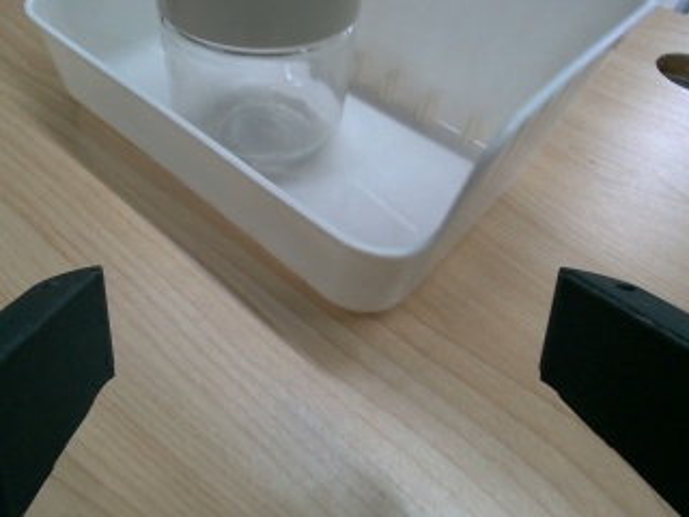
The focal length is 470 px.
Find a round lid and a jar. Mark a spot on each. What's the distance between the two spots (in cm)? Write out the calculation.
Round lid: pixel (244, 24), depth ≈ 15.4 cm
Jar: pixel (257, 52), depth ≈ 16.1 cm
Gap in the image plane ≈ 0.7 cm
Depth gap = 16.1 - 15.4 = 0.7 cm
Distance = √(gap in the image plane² + depth gap²) = √(0.7² + 0.7²) = 1.0 cm
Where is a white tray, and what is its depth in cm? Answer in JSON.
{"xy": [472, 65], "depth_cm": 22.0}
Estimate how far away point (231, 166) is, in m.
0.158
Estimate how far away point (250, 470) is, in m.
0.147
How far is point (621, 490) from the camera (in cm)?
14.8
